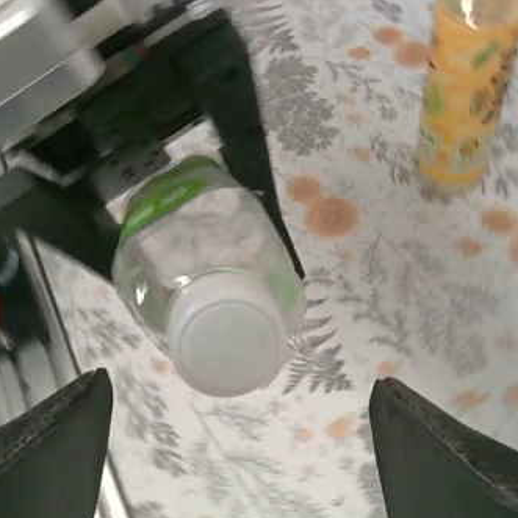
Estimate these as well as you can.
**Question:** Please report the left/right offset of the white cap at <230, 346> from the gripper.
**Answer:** 0.003m left.

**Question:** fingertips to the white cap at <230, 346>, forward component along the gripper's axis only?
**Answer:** 0.017m.

